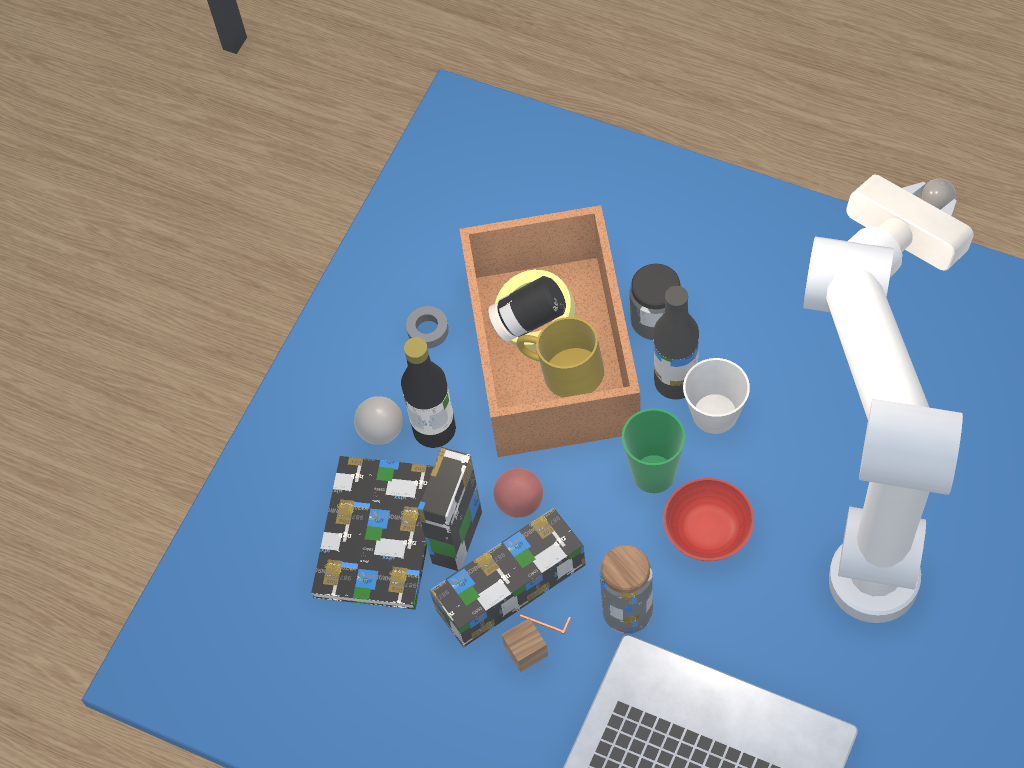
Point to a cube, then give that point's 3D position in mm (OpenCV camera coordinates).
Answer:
(525, 645), at (17, 335, 2511)

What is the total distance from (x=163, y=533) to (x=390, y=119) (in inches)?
36.71

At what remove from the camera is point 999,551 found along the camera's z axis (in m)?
2.572

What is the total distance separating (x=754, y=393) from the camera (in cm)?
270.7

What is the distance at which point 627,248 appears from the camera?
2832 mm

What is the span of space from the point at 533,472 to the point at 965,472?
0.581 m

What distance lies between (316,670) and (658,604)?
456mm

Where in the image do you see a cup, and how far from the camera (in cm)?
[653,448], 265.4 cm

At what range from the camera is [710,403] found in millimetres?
2700

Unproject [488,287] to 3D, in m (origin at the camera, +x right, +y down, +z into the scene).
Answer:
(-0.034, -0.139, 2.814)

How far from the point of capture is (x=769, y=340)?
2.744 metres

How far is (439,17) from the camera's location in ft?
12.717

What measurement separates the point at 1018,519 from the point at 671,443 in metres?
0.468

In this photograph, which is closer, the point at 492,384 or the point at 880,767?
the point at 880,767

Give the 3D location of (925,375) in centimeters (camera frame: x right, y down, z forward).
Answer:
(57.0, -1.2, 270.2)

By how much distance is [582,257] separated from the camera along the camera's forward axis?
9.245 ft

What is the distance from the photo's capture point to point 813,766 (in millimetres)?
2442

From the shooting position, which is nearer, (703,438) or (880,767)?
(880,767)

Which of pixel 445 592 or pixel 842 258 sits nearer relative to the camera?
pixel 842 258
